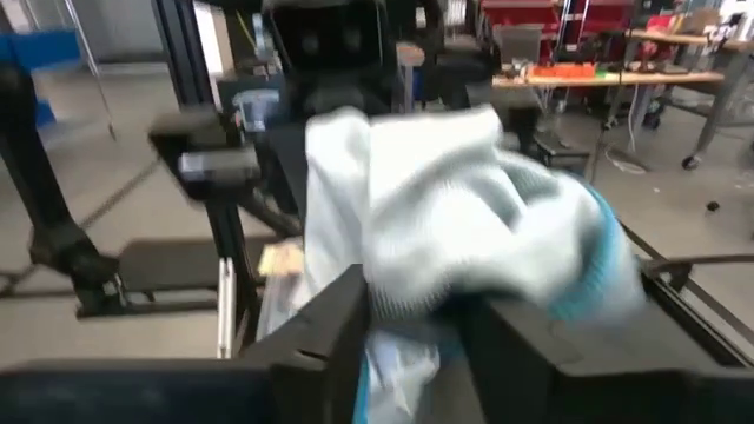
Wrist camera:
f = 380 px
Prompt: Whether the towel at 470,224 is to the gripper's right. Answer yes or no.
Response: yes

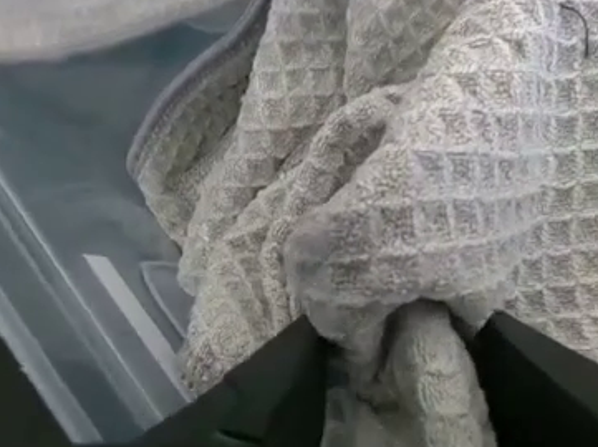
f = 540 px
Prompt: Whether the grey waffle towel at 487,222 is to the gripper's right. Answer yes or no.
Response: yes

